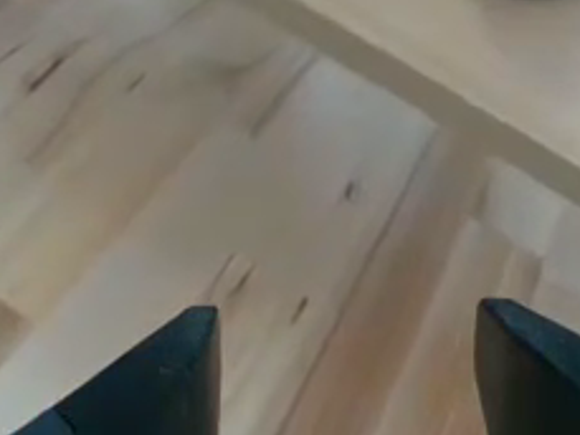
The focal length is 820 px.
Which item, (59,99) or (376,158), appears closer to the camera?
(59,99)

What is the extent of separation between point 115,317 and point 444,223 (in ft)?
0.576

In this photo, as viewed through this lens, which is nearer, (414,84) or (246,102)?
(414,84)

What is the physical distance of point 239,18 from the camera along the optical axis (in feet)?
1.518

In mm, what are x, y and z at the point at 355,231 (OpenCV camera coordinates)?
(31, 6, 389)

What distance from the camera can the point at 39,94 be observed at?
1.238 ft

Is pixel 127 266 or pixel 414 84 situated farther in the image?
pixel 127 266

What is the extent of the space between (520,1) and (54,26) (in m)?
0.240

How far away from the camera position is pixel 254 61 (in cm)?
44.3

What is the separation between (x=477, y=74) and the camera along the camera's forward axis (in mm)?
238

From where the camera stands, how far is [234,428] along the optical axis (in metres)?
0.305

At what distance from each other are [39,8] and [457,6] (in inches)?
9.51

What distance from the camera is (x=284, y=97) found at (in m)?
0.432

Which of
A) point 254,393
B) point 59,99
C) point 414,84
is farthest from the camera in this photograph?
point 59,99

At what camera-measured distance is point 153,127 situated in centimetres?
38.8

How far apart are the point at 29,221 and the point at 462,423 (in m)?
0.195

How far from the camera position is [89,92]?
0.389 meters

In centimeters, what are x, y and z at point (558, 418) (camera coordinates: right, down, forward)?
(2.6, 2.0, 8.2)

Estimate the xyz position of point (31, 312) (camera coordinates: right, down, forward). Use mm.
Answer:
(-98, 36, 307)

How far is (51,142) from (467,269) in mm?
202

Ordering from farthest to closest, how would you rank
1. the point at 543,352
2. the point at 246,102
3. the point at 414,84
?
the point at 246,102 > the point at 414,84 > the point at 543,352

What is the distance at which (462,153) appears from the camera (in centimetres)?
45.1

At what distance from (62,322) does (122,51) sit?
0.163 metres
